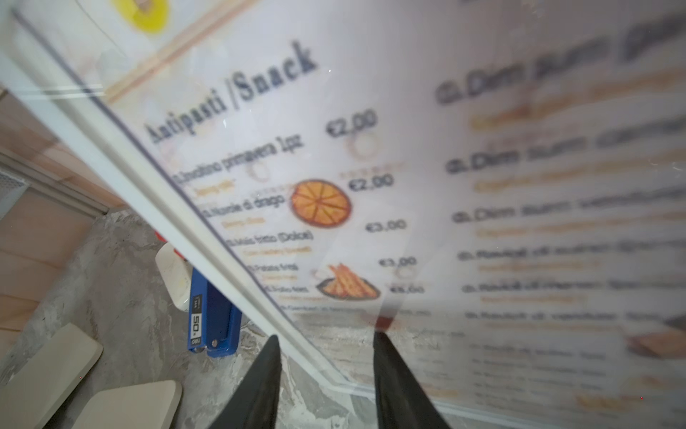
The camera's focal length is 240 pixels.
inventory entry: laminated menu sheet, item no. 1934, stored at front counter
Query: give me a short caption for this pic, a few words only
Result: gripper over an italian-language menu
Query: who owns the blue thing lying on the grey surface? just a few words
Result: can't tell from the photo
Query: I want to know how far the blue stapler at (212, 315) is from the camera. Give it in cm.
Result: 22.2
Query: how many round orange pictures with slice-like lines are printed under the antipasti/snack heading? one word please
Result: one
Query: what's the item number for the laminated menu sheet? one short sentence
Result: the item number is 1934.
Query: Find the distance between the point at (110, 148) and the camera. Give it in cm.
Result: 6.4
